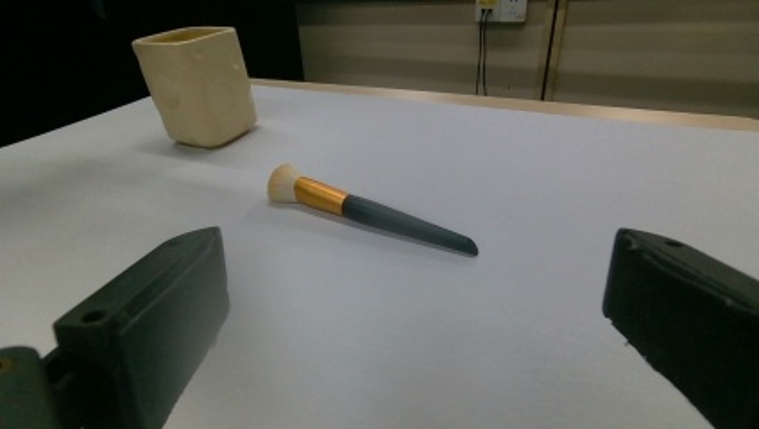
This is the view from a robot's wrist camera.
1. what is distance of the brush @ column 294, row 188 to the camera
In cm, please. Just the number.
30
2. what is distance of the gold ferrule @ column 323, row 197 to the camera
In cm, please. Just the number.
29
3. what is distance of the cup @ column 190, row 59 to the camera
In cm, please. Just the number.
36
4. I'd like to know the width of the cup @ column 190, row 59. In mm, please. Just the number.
97
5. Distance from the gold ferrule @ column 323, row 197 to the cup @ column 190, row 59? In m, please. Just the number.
0.20
